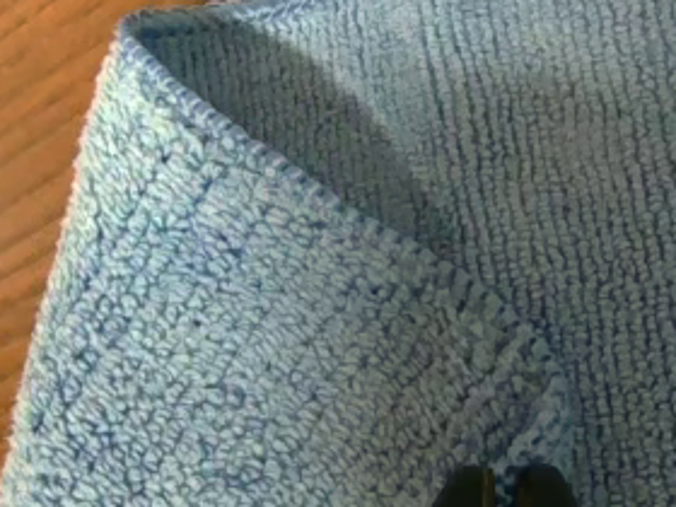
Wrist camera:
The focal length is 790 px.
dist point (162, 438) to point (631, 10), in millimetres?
89 mm.

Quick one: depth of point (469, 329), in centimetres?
10.3 cm.

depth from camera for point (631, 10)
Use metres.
0.099 m.

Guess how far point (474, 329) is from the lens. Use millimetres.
103 mm.

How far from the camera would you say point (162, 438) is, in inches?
4.7 in.

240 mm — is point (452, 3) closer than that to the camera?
Yes.

